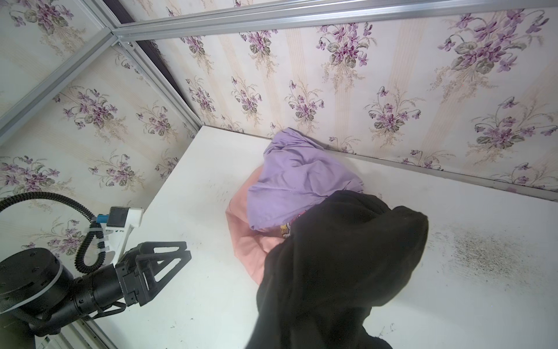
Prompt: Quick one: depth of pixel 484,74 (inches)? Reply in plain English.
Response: The camera depth at pixel 484,74 is 14 inches.

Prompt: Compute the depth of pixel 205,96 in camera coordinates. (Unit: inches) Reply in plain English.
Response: From where the picture was taken, pixel 205,96 is about 30 inches away.

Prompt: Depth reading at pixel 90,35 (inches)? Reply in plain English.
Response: Measured from the camera, pixel 90,35 is 21 inches away.

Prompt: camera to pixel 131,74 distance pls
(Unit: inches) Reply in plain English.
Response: The estimated depth of pixel 131,74 from the camera is 26 inches.

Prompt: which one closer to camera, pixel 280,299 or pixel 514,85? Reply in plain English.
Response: In the depth comparison of pixel 280,299 and pixel 514,85, the closer one is pixel 280,299.

